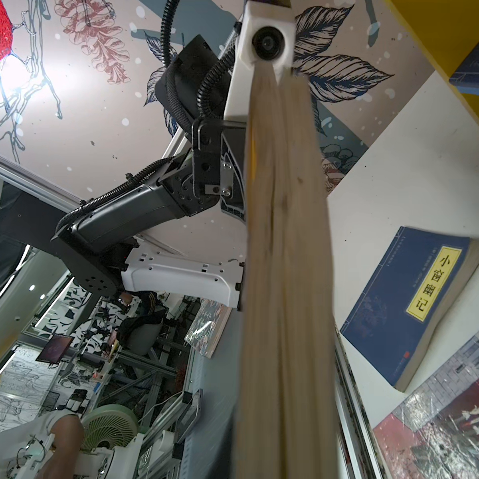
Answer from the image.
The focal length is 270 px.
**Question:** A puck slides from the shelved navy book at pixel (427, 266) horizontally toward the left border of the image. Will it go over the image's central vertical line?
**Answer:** Yes.

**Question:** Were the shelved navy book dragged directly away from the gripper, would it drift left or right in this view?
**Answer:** Right.

